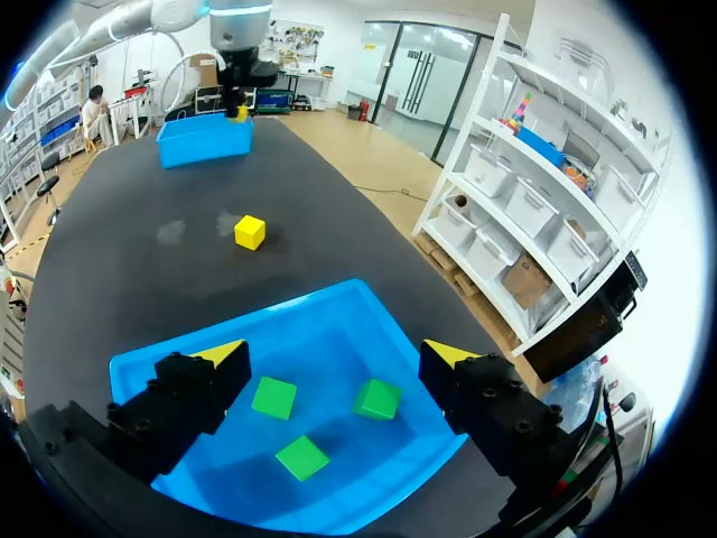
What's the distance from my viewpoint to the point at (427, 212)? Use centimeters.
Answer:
The camera is 124.9 centimeters from the point at (427, 212).
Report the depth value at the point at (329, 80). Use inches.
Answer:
Approximately 103.3 inches.
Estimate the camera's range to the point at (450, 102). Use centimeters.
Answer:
Around 221.5 centimeters.
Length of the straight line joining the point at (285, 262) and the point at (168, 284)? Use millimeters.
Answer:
I'd say 156 millimeters.
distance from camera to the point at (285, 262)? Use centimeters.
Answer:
29.3 centimeters or so.
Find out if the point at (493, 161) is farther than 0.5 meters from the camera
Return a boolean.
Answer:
True
